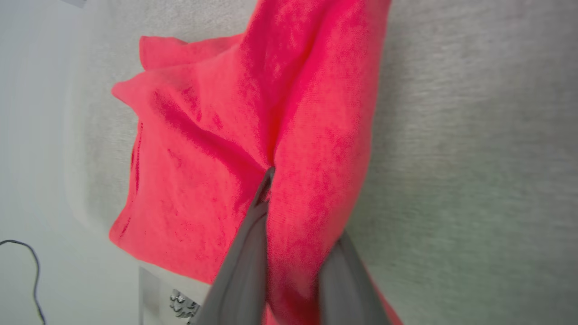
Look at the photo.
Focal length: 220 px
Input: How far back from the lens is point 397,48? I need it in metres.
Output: Its depth is about 0.100 metres.
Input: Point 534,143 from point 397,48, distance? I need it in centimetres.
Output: Just about 6.5 centimetres.
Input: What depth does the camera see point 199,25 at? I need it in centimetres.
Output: The camera is 18.2 centimetres from point 199,25.
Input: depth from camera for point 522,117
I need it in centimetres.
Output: 7.8 centimetres.
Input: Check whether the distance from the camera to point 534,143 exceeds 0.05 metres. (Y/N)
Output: Y
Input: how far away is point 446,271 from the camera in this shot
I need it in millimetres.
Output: It's roughly 95 millimetres from the lens.
